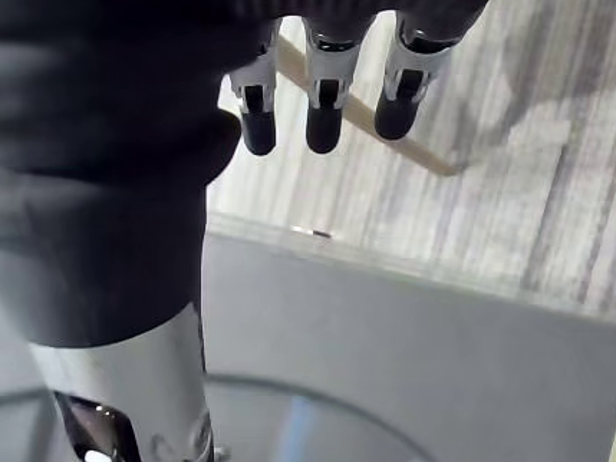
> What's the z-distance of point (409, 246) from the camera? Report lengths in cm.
Approx. 63.5 cm
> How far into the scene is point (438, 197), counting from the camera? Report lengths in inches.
Approx. 24.2 in
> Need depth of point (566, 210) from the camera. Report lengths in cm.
Approx. 47.6 cm
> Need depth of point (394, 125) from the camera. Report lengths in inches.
Approx. 6.5 in
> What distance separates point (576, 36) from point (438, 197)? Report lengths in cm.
Approx. 23.0 cm
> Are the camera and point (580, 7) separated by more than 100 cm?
No
